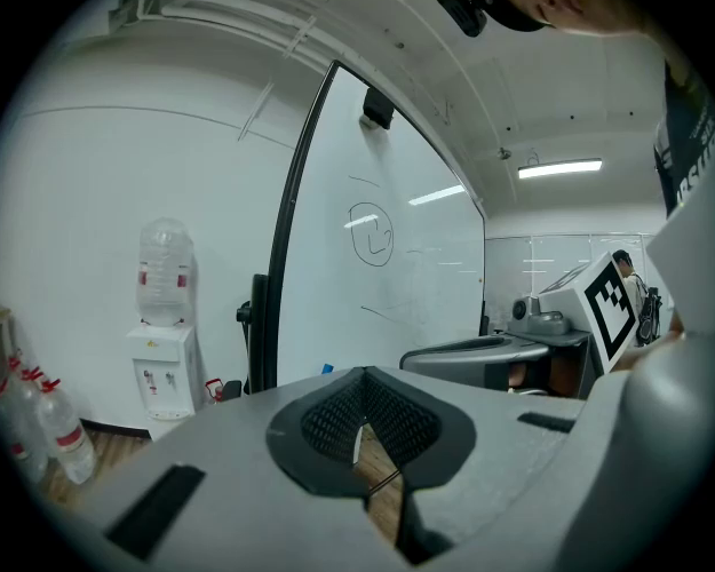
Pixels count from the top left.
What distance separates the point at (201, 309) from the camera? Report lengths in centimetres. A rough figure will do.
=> 80cm
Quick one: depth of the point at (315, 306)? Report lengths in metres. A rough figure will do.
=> 0.27m
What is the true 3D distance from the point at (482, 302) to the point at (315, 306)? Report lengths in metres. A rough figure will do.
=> 1.12m
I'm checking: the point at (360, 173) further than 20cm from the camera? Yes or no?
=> yes
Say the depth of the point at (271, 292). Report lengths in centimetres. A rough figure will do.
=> 23cm
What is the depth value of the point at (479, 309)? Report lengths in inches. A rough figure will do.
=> 37in
